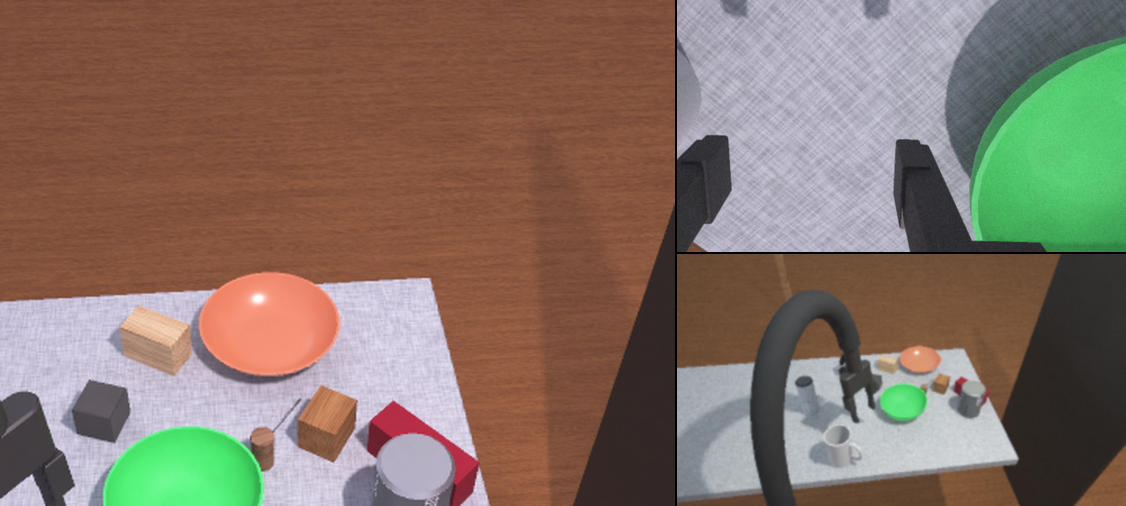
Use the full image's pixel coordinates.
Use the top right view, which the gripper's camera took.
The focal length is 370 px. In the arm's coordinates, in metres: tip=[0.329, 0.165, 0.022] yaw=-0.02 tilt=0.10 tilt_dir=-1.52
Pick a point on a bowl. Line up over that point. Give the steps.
Bowl: pixel (1087, 157)
Spot straight below the gripper: (827, 82)
Error right in the image ≈ 0.155 m
Error up in the image ≈ -0.044 m
Image right, in the arm's axes = (cos(yaw), sin(yaw)) = (cos(-0.02), sin(-0.02)) = (1.000, -0.020)
Image up, in the arm's axes = (-sin(yaw), cos(yaw)) = (0.020, 1.000)
Move = error right * image right + error up * image up = 0.155 * (1.000, -0.020) + (-0.044) * (0.020, 1.000) = (0.154, -0.047) m
Goal = tip + move = (0.329, 0.165) + (0.154, -0.047) = (0.483, 0.118) m
Length of the move = sqrt(0.154^2 + (-0.047)^2) = 0.161 m
Lined up before the move (within 0.02 m)? 0.161 >= 0.02, so no
